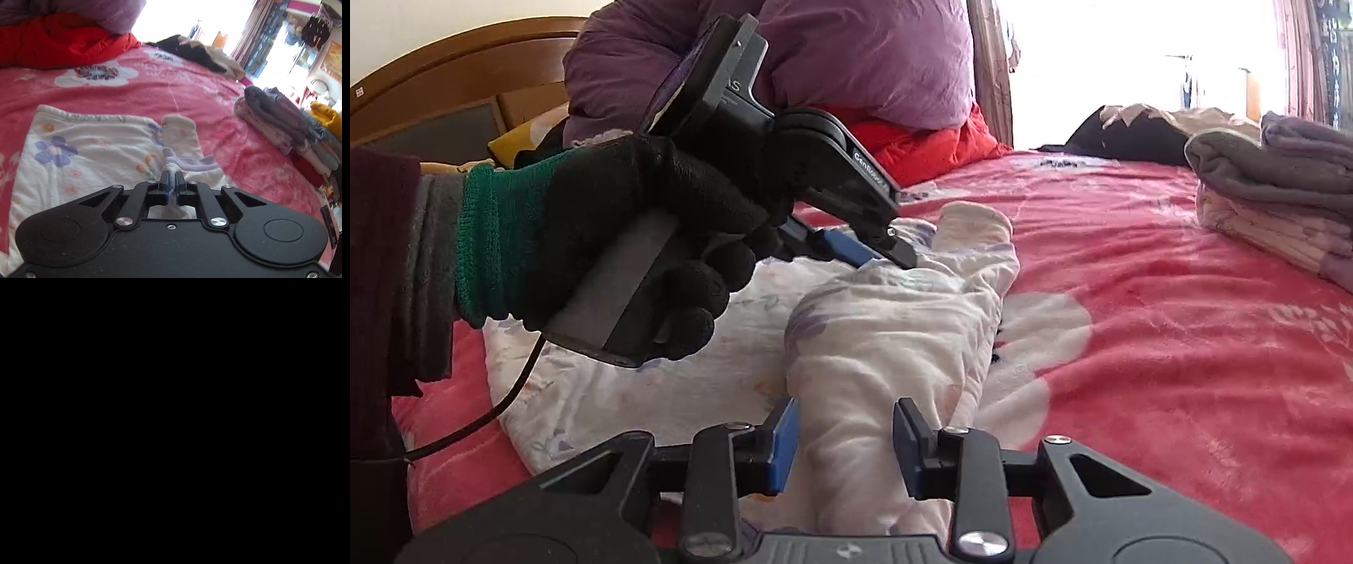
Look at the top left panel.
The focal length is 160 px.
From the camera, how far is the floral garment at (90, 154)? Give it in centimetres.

About 16.7 centimetres

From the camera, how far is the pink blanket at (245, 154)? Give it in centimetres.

About 31.3 centimetres

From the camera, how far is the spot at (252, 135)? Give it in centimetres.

About 40.0 centimetres

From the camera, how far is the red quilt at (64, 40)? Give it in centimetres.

About 27.6 centimetres

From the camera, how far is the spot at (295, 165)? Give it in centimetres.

About 40.6 centimetres

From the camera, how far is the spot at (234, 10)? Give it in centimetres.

About 218.1 centimetres

